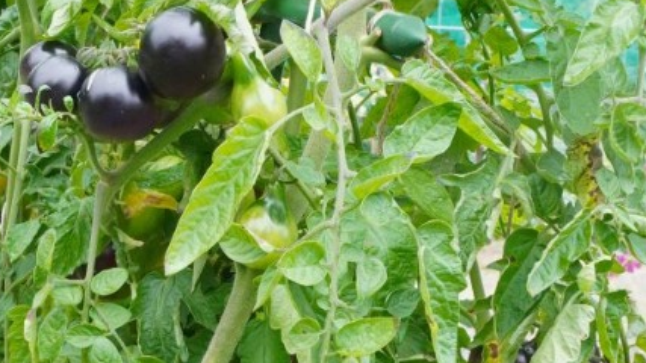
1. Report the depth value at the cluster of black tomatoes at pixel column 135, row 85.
106.4 cm
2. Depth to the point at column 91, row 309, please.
113.7 cm
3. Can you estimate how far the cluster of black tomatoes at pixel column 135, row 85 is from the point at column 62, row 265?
15.3 cm
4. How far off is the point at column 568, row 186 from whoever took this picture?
114.8 cm
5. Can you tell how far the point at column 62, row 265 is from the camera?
116.1 cm
